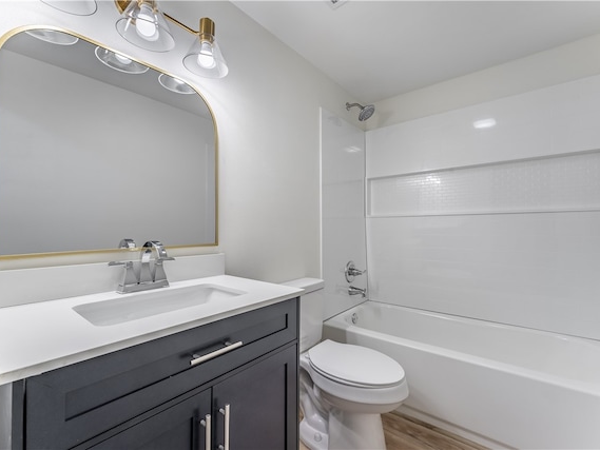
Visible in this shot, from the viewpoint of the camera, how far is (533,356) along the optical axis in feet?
6.09

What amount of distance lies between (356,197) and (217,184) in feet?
4.80

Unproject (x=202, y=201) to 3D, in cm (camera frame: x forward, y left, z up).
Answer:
(131, 46, 11)

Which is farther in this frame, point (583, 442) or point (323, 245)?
point (323, 245)

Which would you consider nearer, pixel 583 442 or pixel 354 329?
pixel 583 442

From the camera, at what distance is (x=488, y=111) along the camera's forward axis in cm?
207

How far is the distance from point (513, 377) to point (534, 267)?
2.87ft

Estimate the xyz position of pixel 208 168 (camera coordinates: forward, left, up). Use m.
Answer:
(1.33, 0.45, 0.28)

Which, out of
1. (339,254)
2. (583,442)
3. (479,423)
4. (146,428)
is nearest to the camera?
(146,428)

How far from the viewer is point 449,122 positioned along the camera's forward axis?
7.29ft

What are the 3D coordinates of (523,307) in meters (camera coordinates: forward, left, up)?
(1.95, -1.55, -0.57)

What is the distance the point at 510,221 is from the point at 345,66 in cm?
165

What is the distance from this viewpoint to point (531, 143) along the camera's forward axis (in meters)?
1.91

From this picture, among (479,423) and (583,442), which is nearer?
(583,442)

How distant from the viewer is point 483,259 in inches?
82.5

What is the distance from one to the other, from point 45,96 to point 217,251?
84 centimetres

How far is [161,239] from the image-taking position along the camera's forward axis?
1.16 m

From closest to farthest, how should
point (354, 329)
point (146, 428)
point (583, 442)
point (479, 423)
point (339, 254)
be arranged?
1. point (146, 428)
2. point (583, 442)
3. point (479, 423)
4. point (354, 329)
5. point (339, 254)

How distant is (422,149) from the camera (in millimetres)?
2343

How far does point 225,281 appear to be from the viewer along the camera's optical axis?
1.20 m

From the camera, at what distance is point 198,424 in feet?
2.34

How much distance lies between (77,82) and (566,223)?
269 cm

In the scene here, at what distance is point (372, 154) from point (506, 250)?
4.31 ft
